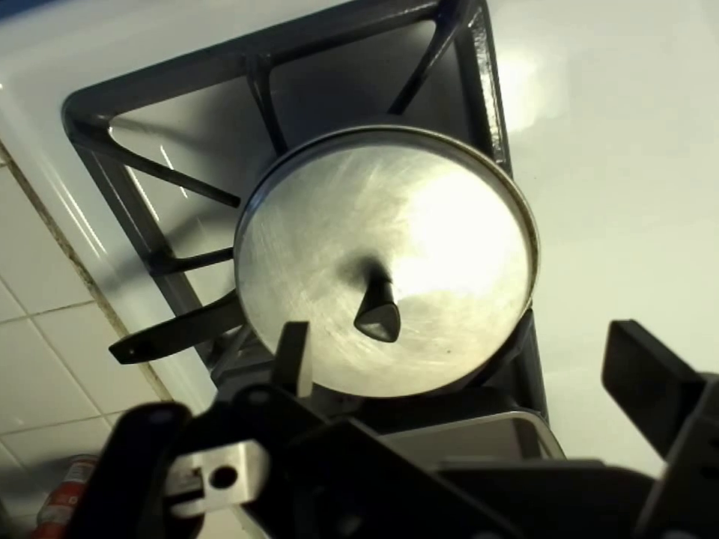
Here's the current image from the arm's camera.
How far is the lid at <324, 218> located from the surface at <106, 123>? roughly 17.0 cm
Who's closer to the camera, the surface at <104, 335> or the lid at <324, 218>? the lid at <324, 218>
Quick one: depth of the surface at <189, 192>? roughly 39.3 cm
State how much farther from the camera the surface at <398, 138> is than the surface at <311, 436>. roughly 15.9 cm
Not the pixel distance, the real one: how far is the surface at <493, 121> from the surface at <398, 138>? roughly 10.7 cm
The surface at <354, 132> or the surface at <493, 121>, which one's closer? the surface at <354, 132>
